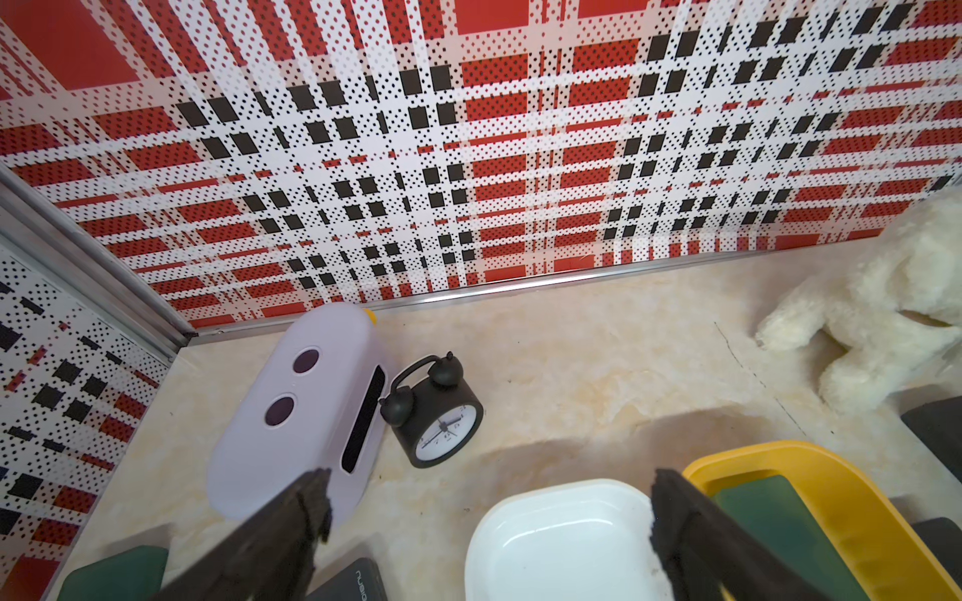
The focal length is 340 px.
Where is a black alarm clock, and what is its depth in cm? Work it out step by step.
Pixel: (436, 416)
Edges: (393, 432), (470, 388)
Apparent span = sqrt((470 - 393)**2 + (432 - 388)**2) = 89 px
True span ~ 8.3 cm
Depth = focal length * true span / apparent span = 340 * 8.3 / 89 = 31.7 cm
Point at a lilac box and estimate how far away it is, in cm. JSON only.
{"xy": [301, 410], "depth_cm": 29.4}
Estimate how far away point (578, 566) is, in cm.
29.7
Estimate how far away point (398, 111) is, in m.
0.363
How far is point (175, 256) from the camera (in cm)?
45.3
